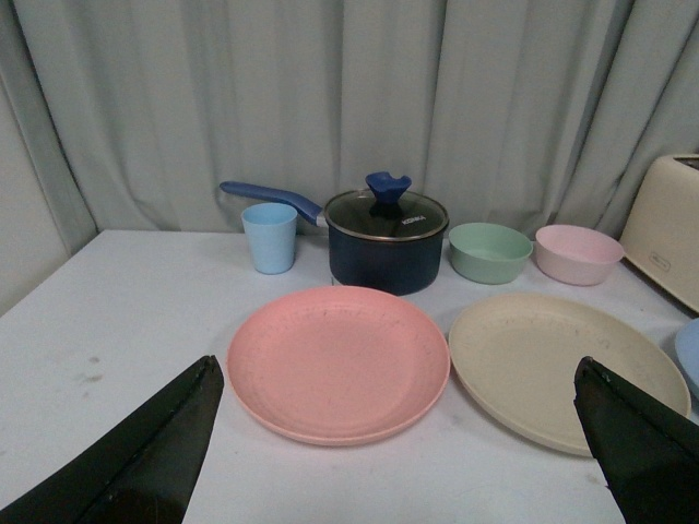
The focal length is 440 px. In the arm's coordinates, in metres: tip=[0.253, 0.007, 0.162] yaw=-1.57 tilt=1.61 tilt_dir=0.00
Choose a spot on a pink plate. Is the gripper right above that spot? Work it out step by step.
Pink plate: pixel (338, 360)
Going straight down, the gripper lands: below the image
Error right in the image ≈ -0.012 m
Error up in the image ≈ 0.289 m
Image right, in the arm's axes = (cos(yaw), sin(yaw)) = (cos(-1.57), sin(-1.57)) = (0.001, -1.000)
Image up, in the arm's axes = (-sin(yaw), cos(yaw)) = (1.000, 0.001)
Move = error right × image right + error up × image up = -0.012 × (0.001, -1.000) + 0.289 × (1.000, 0.001) = (0.289, 0.012) m
Goal = tip + move = (0.253, 0.007) + (0.289, 0.012) = (0.542, 0.019) m
Distance to move = √(0.289² + 0.012²) = 0.289 m
Lined up (within 0.02 m)? 0.289 ≥ 0.02, so no
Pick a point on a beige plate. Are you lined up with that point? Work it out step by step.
Beige plate: pixel (561, 367)
Going straight down, the gripper lands: below the image
Error right in the image ≈ 0.226 m
Error up in the image ≈ 0.281 m
Image right, in the arm's axes = (cos(yaw), sin(yaw)) = (cos(-1.57), sin(-1.57)) = (0.001, -1.000)
Image up, in the arm's axes = (-sin(yaw), cos(yaw)) = (1.000, 0.001)
Move = error right × image right + error up × image up = 0.226 × (0.001, -1.000) + 0.281 × (1.000, 0.001) = (0.281, -0.226) m
Goal = tip + move = (0.253, 0.007) + (0.281, -0.226) = (0.534, -0.219) m
Distance to move = √(0.281² + (-0.226)²) = 0.361 m
Lined up (within 0.02 m)? 0.361 ≥ 0.02, so no
